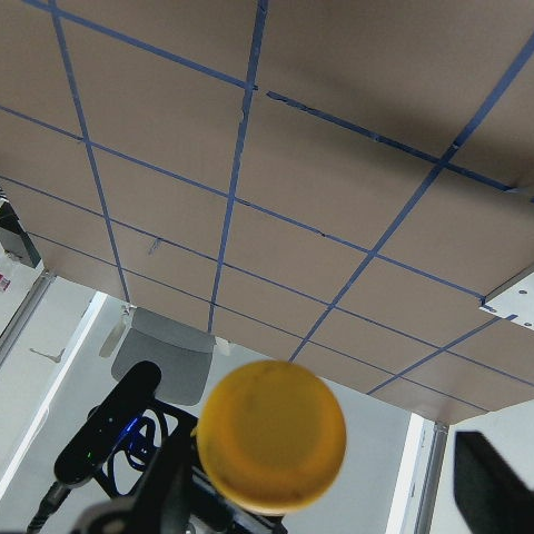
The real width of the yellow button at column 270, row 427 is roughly 3cm.
